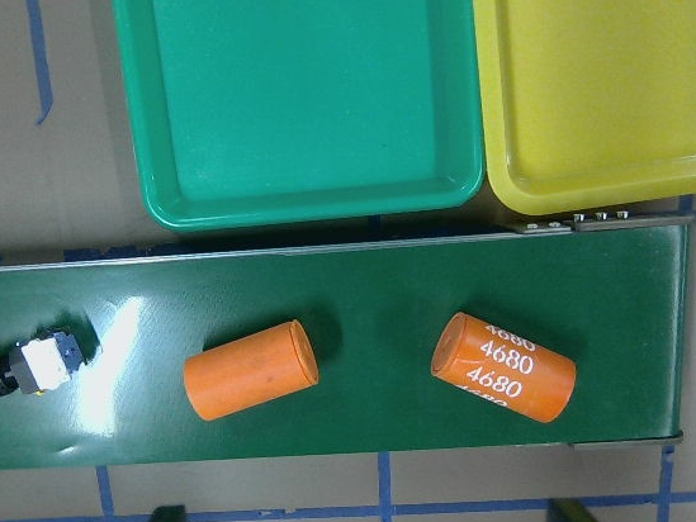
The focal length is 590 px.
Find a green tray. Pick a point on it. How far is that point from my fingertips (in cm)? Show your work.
Where the fingertips would meet: at (362, 515), depth ≈ 16.0 cm
Green tray: at (279, 109), depth ≈ 43.9 cm
Ahead = object depth - fingertip depth = 43.9 - 16.0 = 27.9 cm
Right of the fingertips ≈ -4.2 cm
Down from the fingertips ≈ -20.2 cm
Distance = √(ahead² + right² + down²) = √(27.9² + (-4.2)² + (-20.2)²) = 34.7 cm
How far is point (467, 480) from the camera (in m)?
0.51
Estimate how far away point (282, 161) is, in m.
0.45
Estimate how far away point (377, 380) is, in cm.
41.6
